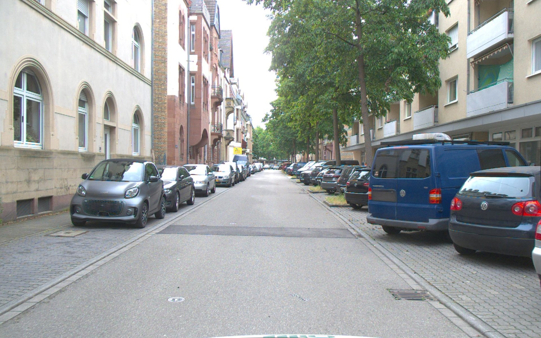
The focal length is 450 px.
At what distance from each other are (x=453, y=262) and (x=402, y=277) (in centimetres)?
129

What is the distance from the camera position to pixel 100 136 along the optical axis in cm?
1638

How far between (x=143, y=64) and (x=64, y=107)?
29.4 ft

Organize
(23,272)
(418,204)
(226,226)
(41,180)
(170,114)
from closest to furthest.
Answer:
1. (23,272)
2. (418,204)
3. (226,226)
4. (41,180)
5. (170,114)

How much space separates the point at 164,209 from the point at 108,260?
5625 mm

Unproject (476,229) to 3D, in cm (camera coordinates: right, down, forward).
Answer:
(319, 95, 719)

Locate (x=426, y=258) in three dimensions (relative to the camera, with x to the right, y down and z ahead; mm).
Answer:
(2572, 1486, 7718)

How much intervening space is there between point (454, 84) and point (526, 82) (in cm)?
780

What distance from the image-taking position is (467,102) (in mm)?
22541

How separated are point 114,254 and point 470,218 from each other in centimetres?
590

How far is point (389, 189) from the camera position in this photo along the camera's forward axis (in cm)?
949

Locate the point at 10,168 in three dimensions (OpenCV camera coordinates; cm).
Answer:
(-614, 5, 1057)

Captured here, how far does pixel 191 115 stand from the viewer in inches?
1299

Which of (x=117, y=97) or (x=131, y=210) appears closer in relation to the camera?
(x=131, y=210)

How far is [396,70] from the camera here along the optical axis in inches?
660

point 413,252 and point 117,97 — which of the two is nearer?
point 413,252

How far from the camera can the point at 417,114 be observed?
30.2 meters

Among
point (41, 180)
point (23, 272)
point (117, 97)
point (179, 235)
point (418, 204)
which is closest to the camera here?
point (23, 272)

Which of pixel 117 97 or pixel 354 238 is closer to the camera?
pixel 354 238

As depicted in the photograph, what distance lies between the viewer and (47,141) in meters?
12.6

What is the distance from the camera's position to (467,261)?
741 centimetres

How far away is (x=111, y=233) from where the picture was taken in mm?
9815

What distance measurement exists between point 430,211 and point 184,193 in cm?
884
